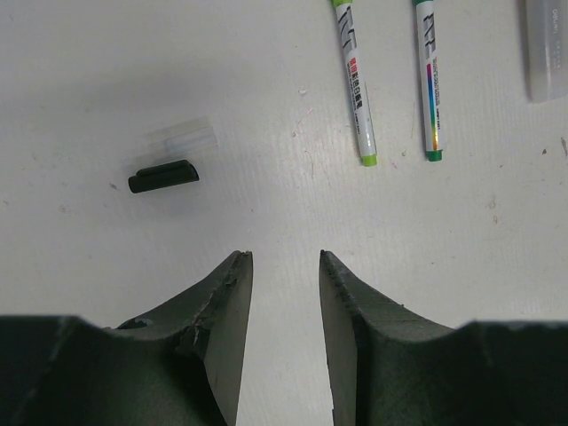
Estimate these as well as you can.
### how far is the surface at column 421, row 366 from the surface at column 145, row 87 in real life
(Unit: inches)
8.6

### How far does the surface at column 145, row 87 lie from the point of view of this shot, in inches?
8.3

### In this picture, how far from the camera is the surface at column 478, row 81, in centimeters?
23.6

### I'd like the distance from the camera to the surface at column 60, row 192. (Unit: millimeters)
217

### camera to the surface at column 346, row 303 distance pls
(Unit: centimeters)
8.8

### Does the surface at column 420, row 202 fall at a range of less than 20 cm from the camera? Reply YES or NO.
NO

